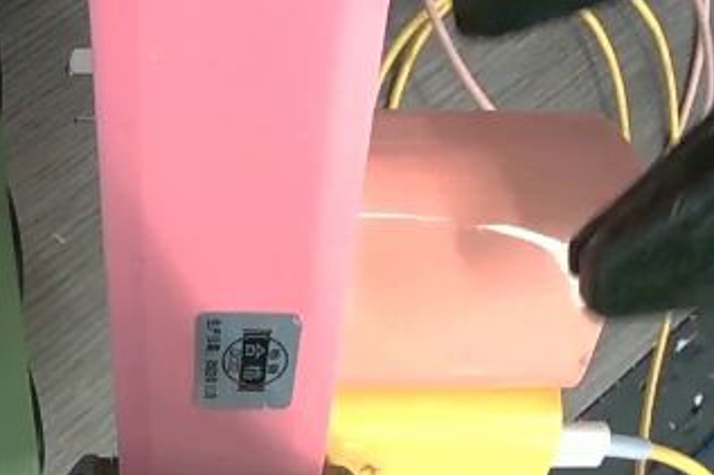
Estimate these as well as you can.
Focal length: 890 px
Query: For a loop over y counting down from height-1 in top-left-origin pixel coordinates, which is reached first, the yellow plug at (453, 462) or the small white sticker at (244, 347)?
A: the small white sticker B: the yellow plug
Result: B
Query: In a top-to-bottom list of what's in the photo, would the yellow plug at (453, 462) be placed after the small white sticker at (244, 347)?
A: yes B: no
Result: A
